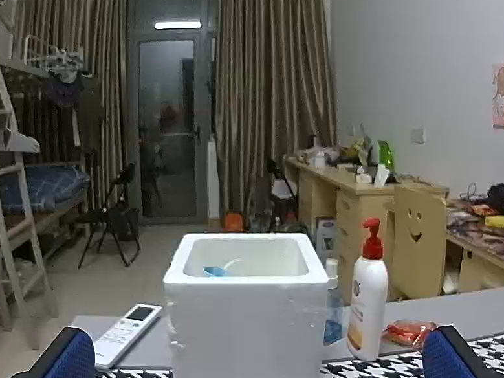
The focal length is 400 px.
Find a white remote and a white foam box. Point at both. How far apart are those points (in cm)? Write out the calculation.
White remote: at (116, 342), depth ≈ 52.7 cm
White foam box: at (245, 333), depth ≈ 41.4 cm
Difference across the image ≈ 19.9 cm
Depth difference = 52.7 - 41.4 = 11.3 cm
Total distance = √(difference across the image² + depth difference²) = √(19.9² + 11.3²) = 22.9 cm
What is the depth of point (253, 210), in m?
3.725
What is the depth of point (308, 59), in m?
3.852
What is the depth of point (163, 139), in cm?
400.6
